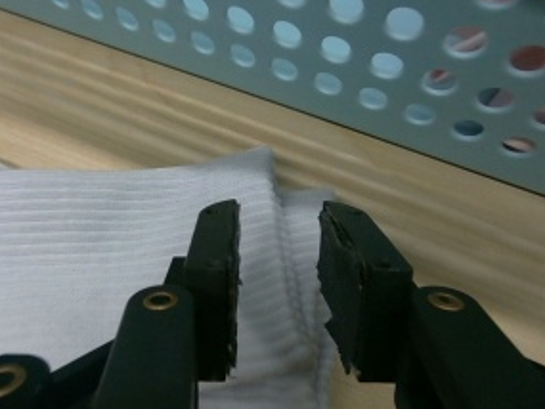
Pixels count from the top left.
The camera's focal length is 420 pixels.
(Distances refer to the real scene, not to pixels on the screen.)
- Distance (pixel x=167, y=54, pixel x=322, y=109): 6.2 cm
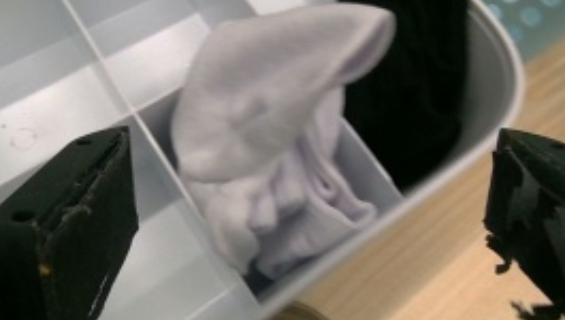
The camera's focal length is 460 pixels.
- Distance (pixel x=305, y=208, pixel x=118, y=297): 9.2 cm
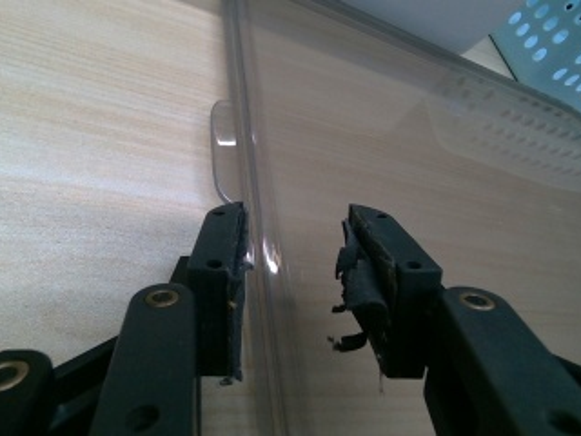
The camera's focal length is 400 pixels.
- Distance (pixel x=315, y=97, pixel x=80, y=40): 9.3 cm
